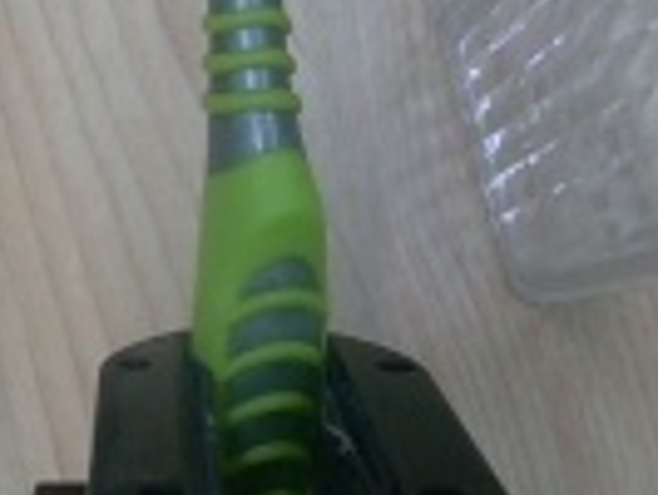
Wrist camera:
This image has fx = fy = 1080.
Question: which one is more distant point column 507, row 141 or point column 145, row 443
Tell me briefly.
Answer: Point column 507, row 141 is the farther one.

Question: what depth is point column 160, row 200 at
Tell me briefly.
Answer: I'd estimate 175 mm.

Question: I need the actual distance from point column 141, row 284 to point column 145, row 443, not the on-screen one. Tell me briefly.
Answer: That's roughly 90 mm.

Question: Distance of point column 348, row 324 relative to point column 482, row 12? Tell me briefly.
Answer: The distance is about 52 mm.

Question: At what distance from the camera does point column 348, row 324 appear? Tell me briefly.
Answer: Close to 180 mm.

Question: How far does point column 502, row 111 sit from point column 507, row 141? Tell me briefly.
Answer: Estimated: 5 mm.

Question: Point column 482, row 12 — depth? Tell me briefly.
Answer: It's roughly 178 mm from the lens.

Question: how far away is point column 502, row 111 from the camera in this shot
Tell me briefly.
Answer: Point column 502, row 111 sits about 178 mm away.

